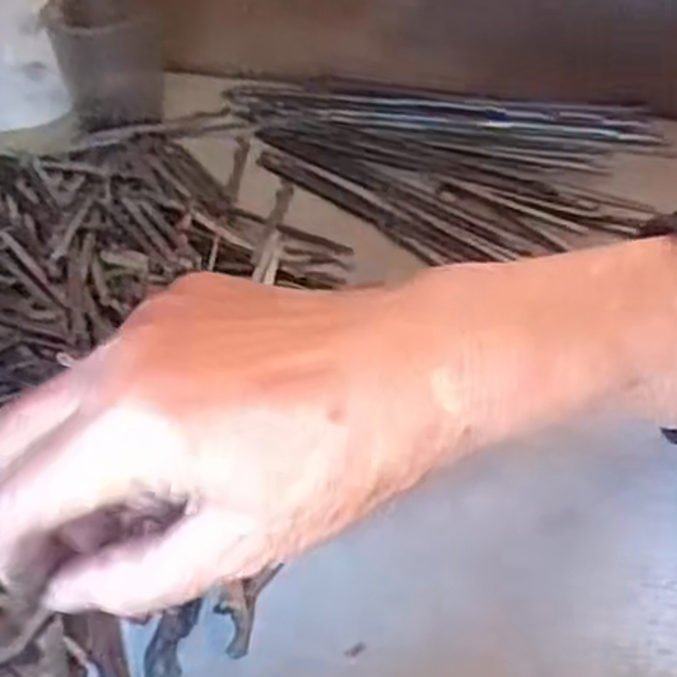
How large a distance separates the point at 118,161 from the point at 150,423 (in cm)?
30.8

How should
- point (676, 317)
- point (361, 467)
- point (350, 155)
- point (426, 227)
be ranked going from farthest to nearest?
point (350, 155)
point (426, 227)
point (676, 317)
point (361, 467)

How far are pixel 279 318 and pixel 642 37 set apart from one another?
1.252ft

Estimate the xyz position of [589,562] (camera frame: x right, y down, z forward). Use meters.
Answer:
(0.078, 0.069, 0.327)

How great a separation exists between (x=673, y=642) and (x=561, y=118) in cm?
30.8

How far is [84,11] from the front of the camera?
567 millimetres

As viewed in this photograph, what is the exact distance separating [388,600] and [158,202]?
0.249 metres

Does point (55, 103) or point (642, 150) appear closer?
point (642, 150)

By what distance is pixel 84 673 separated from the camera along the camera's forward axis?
1.021 feet

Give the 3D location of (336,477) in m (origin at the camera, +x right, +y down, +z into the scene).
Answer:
(0.000, 0.034, 0.262)

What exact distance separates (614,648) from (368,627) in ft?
0.232

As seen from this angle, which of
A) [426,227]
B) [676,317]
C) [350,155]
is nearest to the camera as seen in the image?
[676,317]

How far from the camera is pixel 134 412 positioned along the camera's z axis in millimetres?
250

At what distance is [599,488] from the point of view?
0.345 meters

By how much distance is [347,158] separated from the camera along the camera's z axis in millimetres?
527

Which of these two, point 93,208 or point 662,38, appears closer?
point 93,208

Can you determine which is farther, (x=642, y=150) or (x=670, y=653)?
(x=642, y=150)

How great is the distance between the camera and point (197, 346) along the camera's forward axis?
0.264 m

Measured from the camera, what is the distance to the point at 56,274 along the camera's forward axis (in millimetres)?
434

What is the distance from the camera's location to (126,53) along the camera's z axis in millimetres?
567

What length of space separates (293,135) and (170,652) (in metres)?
0.305

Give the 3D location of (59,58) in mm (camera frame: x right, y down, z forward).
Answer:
(-145, -147, 560)

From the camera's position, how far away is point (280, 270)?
450 mm
